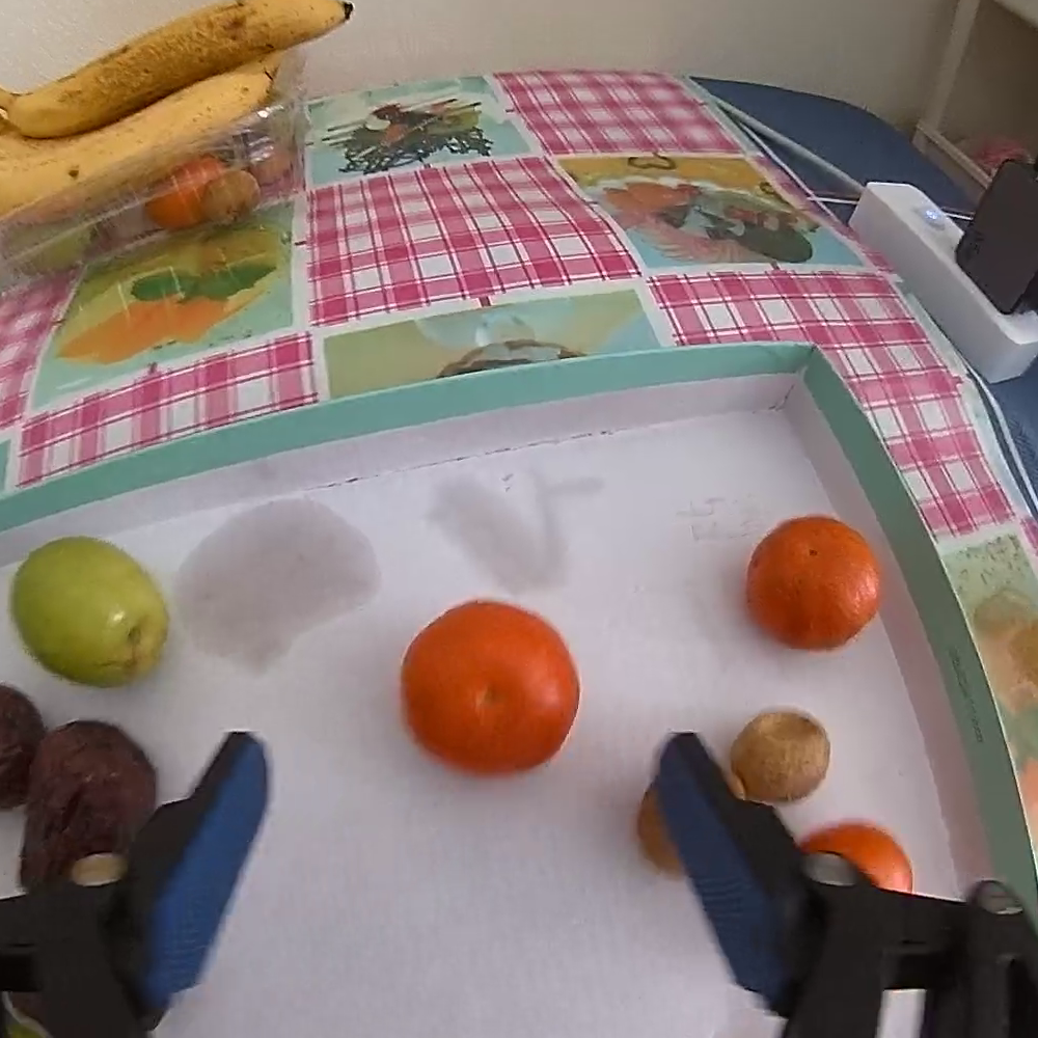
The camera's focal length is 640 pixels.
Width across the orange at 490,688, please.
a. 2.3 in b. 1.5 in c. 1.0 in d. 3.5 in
b.
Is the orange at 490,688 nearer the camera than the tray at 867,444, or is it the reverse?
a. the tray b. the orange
b.
